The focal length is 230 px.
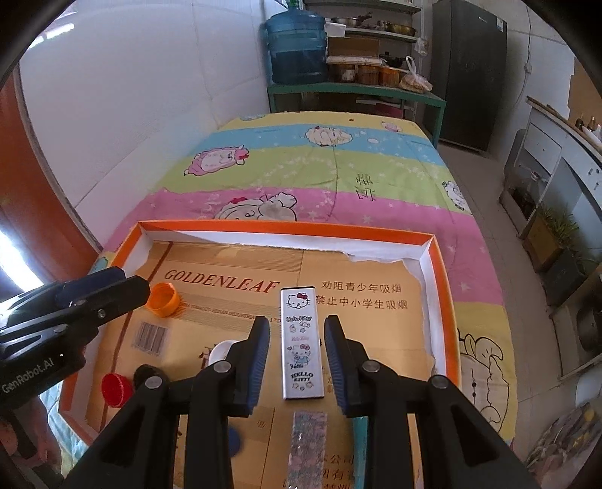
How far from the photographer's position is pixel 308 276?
19.0cm

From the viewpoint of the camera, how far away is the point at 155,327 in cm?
16.2

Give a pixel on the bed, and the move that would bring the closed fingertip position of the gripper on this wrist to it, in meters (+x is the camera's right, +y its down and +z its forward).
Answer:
(339, 169), offset (0.055, -0.165, 0.169)

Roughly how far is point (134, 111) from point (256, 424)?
453mm

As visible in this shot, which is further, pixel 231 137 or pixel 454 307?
pixel 231 137

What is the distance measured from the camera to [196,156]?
15.03 inches

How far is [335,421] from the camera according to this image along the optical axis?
120 millimetres

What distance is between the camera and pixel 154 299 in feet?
0.553

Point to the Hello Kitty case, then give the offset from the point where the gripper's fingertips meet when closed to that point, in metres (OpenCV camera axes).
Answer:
(302, 344), offset (0.001, 0.016, 0.012)

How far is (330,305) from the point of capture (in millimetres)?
172

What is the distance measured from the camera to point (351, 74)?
2.492 feet

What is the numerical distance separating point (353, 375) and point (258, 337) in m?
0.045

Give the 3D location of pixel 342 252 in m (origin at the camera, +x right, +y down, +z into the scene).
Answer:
(0.039, -0.009, 0.201)

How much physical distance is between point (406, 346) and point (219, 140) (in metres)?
0.490

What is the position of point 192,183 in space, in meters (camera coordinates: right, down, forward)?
(-0.163, -0.121, 0.312)

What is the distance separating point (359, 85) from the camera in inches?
29.60

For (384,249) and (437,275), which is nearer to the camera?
(437,275)

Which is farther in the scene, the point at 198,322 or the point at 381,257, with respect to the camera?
the point at 381,257

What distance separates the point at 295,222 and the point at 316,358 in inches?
4.24
